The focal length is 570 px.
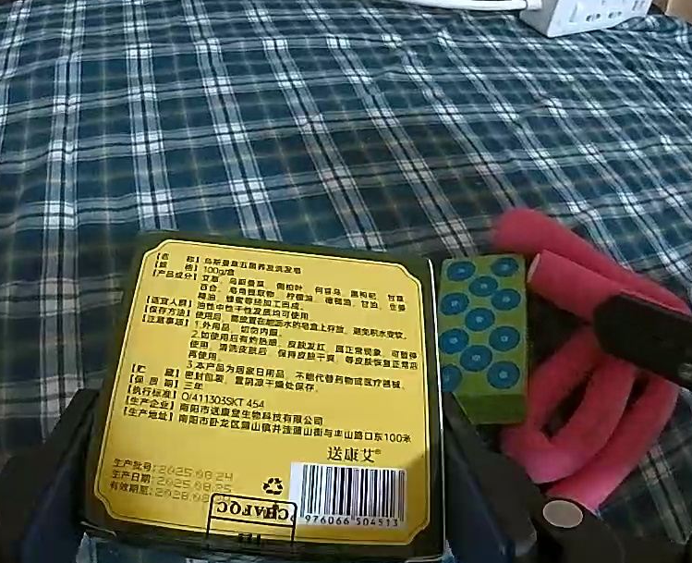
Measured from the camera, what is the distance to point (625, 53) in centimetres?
39.5

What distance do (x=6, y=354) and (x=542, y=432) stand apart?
0.559 feet

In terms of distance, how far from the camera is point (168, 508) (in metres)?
0.088

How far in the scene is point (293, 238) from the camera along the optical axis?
0.214 meters

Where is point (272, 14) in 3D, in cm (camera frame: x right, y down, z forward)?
(-4.3, -16.7, 32.8)

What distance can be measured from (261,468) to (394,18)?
0.334 meters

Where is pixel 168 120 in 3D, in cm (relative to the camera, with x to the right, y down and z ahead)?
(-8.0, -7.4, 24.5)

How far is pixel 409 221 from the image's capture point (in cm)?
23.1

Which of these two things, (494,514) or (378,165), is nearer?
(494,514)

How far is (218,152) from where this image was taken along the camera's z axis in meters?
0.237

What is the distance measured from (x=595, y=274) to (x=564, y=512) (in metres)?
0.115

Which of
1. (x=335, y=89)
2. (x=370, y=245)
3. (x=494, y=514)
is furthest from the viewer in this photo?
(x=335, y=89)

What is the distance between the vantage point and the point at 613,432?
6.60 inches

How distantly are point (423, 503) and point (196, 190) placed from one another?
0.163 meters

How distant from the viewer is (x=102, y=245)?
19.4 cm

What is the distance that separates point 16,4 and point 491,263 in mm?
338

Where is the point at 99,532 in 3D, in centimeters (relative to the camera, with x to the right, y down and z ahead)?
(-4.1, 4.5, 8.6)

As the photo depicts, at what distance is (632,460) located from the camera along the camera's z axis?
0.162m

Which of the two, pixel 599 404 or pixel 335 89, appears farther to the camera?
pixel 335 89

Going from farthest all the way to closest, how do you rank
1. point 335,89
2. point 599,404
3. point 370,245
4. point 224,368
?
point 335,89, point 370,245, point 599,404, point 224,368

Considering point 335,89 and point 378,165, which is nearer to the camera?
point 378,165

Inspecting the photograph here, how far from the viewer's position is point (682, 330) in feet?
0.447

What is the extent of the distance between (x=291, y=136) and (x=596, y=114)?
199 millimetres
